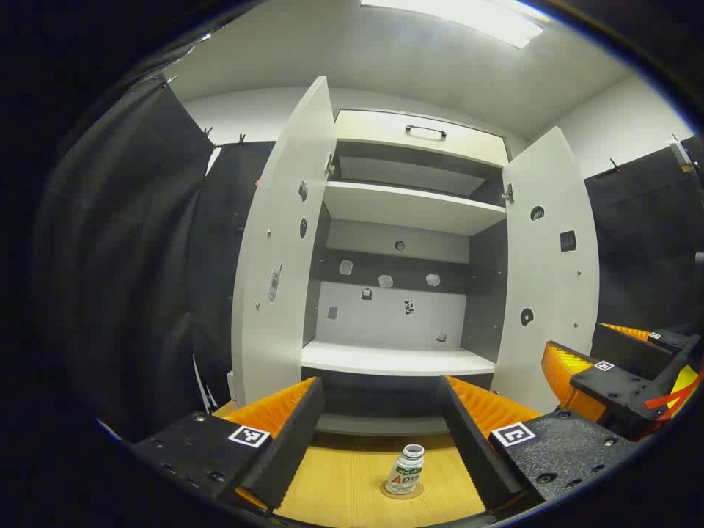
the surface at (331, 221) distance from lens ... 79 centimeters
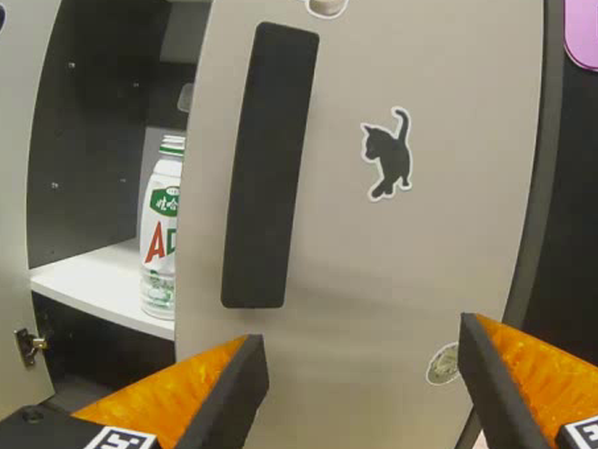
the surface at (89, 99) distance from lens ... 51 centimeters
